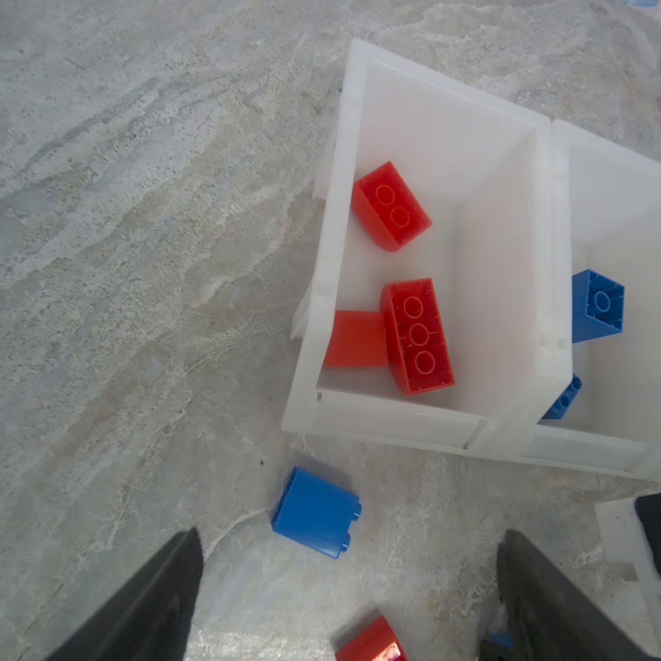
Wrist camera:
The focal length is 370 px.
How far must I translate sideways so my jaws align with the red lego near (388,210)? 24 millimetres to the right
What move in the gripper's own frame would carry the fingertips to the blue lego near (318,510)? 17 millimetres to the left; 78 millimetres down; 73 millimetres forward
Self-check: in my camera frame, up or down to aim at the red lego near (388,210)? up
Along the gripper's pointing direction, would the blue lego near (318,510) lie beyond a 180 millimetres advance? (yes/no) no
